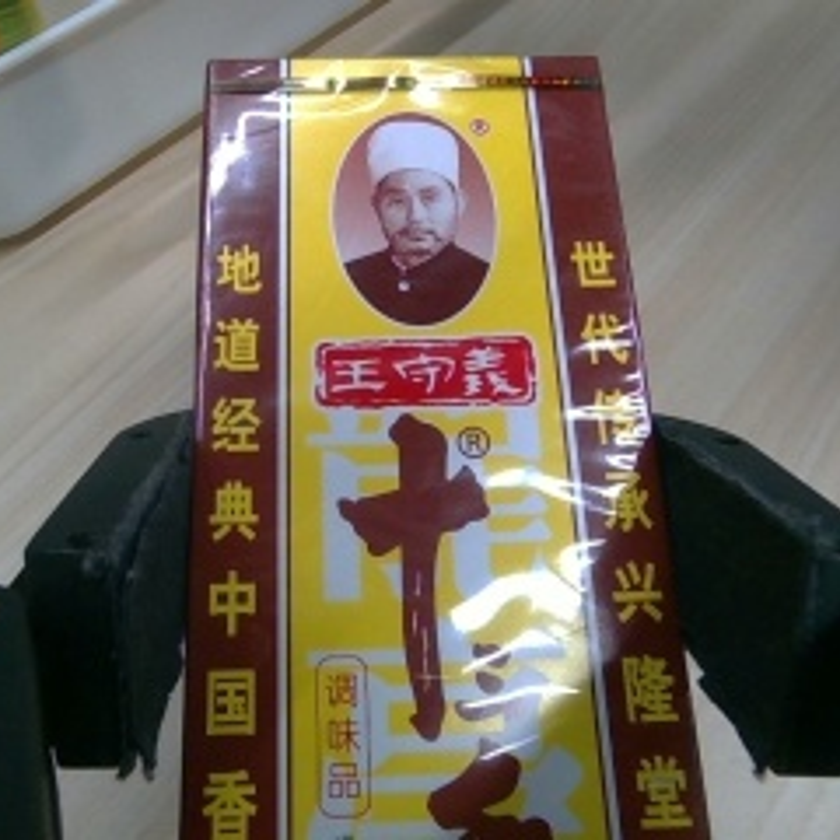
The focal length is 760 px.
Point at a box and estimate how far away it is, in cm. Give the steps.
Location: (435, 666)
Opposite edges: (197, 448), (652, 448)
Size in pixels = 652 − 197 = 455 px
True size ≈ 5.0 cm
Depth = focal length × true size ÷ size in pixels = 760 × 5.0 ÷ 455 = 8.4 cm
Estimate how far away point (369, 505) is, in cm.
8.2
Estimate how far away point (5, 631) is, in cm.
6.0
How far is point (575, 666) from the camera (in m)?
0.077
